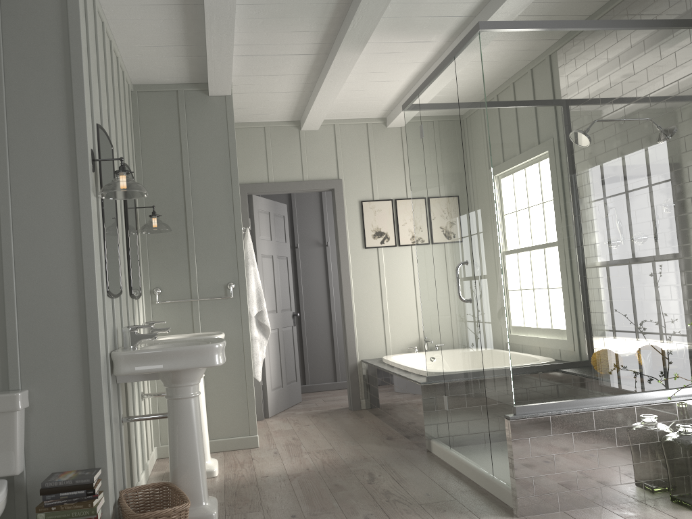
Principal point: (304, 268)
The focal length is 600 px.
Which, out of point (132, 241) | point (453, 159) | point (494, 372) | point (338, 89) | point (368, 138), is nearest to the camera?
point (494, 372)

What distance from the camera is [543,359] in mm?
2860

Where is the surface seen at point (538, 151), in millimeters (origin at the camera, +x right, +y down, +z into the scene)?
(1149, -573, 2921)

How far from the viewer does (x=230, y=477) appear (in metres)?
3.75

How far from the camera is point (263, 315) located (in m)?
4.69

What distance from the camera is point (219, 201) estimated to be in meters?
4.54

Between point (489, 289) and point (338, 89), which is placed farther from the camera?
point (338, 89)

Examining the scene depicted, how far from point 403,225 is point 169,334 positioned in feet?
8.35

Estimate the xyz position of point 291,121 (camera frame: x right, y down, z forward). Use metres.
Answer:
(-0.12, -1.40, 5.69)

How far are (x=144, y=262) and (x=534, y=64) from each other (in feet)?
9.55

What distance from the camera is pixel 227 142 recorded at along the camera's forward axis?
4580 mm

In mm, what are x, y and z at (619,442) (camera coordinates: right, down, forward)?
(1499, 825, 2843)

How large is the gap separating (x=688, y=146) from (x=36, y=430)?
3427 millimetres

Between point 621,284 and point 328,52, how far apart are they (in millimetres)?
2442

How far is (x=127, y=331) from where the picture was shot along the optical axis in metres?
3.08

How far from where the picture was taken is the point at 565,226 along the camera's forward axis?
115 inches

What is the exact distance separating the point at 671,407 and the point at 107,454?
8.74 ft

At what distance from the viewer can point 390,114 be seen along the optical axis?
5697 millimetres

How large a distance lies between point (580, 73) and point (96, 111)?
2439mm

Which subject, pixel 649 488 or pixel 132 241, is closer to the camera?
pixel 649 488

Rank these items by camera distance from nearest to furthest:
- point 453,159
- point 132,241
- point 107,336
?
1. point 107,336
2. point 453,159
3. point 132,241

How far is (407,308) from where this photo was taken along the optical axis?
5.76 meters
